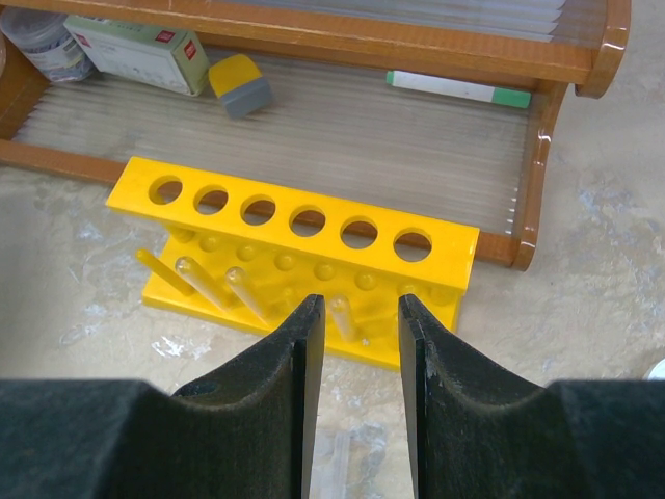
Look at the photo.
**Question:** Fingertips to the yellow holed rack at column 203, row 286, what's the distance? Answer in mm. Tell me briefly.
**Answer:** I'd put it at 168 mm.

